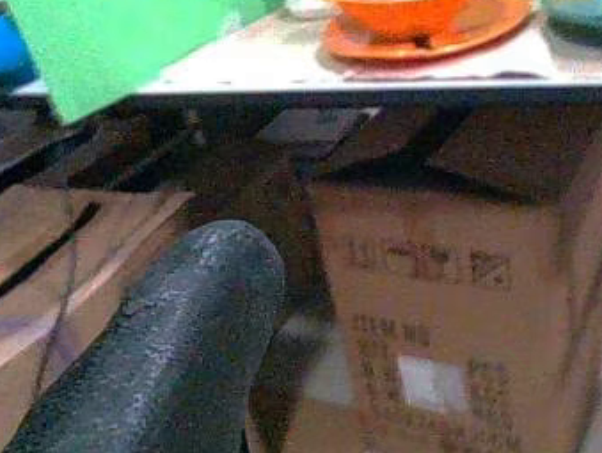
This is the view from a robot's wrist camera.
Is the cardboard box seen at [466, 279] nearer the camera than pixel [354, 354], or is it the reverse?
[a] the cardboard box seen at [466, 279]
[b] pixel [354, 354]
[a]
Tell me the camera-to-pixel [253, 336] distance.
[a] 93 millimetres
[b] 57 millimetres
[a]
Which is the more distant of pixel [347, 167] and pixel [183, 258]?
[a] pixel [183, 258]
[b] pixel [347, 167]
[b]
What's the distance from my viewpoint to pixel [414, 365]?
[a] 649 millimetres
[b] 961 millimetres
[b]
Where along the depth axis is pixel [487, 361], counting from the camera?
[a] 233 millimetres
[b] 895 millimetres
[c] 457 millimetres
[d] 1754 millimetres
[b]
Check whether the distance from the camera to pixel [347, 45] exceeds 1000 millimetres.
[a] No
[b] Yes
[a]
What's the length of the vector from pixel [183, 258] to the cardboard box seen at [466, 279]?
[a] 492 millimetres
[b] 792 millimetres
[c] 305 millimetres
[b]
